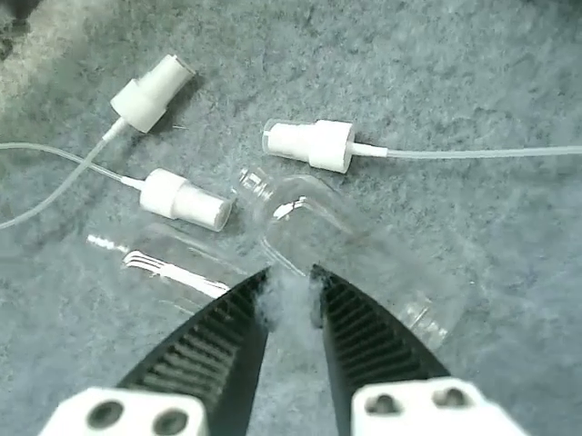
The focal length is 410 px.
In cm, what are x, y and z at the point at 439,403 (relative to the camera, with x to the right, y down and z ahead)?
(2.6, 3.2, 7.2)

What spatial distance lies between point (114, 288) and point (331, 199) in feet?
0.428

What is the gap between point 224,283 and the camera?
0.715 feet

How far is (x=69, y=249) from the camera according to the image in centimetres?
23.2

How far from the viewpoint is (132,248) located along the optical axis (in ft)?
0.740

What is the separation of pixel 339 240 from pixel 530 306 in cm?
9.4

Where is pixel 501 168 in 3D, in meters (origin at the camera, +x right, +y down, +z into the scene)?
(0.097, -0.022, 0.191)

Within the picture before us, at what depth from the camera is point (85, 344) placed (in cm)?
23.5

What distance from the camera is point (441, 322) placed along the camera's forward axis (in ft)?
0.658

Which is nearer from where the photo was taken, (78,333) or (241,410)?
(241,410)

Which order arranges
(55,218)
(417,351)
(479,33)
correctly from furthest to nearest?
1. (55,218)
2. (479,33)
3. (417,351)

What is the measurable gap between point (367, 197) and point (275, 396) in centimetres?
11.6

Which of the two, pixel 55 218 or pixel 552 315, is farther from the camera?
pixel 55 218

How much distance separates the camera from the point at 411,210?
0.199 metres

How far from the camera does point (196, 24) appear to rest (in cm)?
21.2

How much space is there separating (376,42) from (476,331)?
0.147 meters

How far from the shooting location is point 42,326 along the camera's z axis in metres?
0.239
